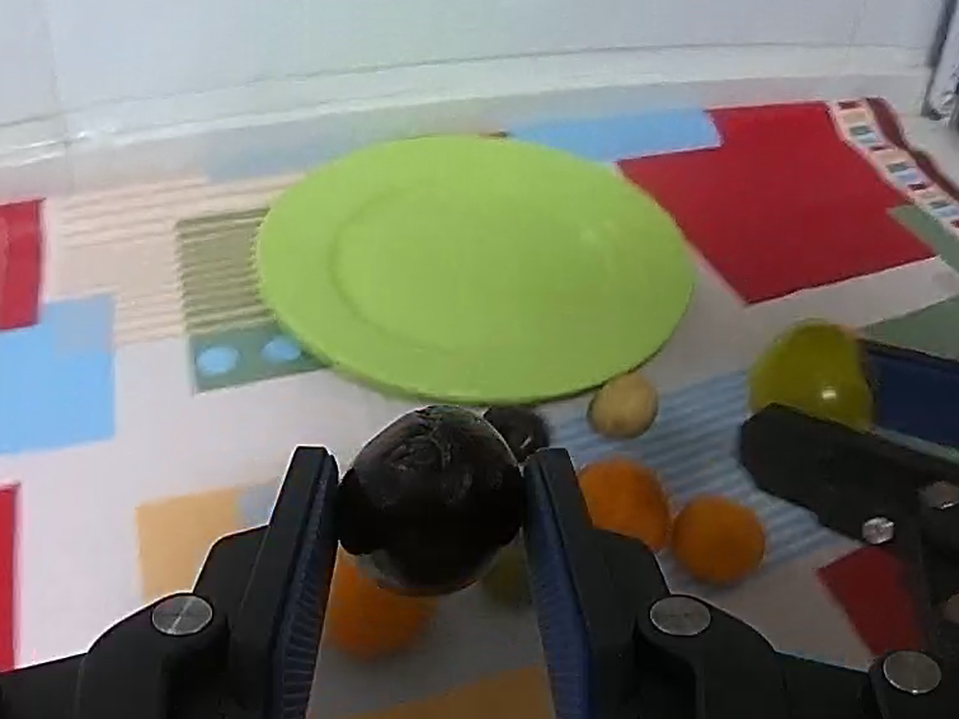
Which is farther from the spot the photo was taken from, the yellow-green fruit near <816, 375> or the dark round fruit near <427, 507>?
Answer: The yellow-green fruit.
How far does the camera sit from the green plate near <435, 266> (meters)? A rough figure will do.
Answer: About 0.40 m.
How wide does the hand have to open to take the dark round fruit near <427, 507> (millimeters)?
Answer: About 28 mm.
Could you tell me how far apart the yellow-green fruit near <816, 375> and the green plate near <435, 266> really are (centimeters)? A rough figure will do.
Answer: About 26 cm.
